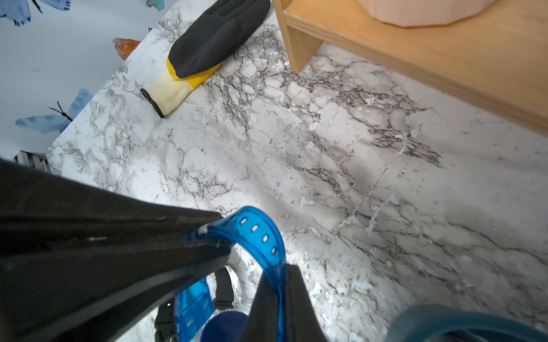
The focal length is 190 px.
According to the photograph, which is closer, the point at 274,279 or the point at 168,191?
the point at 274,279

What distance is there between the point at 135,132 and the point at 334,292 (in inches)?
14.24

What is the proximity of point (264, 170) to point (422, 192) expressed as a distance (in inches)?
6.17

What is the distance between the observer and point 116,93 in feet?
1.23

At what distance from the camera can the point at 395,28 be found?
0.467 ft

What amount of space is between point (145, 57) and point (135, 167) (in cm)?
22.5

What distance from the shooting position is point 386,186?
184mm

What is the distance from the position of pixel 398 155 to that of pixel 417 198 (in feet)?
0.13

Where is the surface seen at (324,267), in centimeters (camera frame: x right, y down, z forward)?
(4.6, 8.6, 18.0)

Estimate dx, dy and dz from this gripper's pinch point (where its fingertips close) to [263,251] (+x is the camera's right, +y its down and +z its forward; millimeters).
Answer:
(-6, -18, -13)

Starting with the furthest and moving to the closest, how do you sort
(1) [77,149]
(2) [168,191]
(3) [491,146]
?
(1) [77,149], (2) [168,191], (3) [491,146]

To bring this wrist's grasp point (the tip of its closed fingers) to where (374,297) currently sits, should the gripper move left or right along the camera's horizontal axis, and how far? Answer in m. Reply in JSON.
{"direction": "right", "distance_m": 0.083}

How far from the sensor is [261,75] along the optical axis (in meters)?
0.28

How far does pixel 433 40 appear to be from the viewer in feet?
0.43

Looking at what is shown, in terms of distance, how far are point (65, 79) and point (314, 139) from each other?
1.815 feet

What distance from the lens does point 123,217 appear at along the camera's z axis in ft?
0.20

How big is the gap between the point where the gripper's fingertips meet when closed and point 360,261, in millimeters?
112

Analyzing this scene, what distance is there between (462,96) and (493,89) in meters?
0.01

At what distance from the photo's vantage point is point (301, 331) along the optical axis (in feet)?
0.19

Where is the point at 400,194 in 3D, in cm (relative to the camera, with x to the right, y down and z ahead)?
(11.7, 2.2, 17.8)

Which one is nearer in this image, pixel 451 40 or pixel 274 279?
pixel 274 279

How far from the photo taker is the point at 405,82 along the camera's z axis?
20.8 cm

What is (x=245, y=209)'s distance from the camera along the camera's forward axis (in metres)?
0.09

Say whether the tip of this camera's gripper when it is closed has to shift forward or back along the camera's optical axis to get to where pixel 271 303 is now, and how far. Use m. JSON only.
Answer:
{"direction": "back", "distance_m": 0.026}

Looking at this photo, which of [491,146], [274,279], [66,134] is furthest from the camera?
[66,134]

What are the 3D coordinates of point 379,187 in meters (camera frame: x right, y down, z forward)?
(0.101, 0.017, 0.185)

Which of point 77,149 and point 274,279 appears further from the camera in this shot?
point 77,149
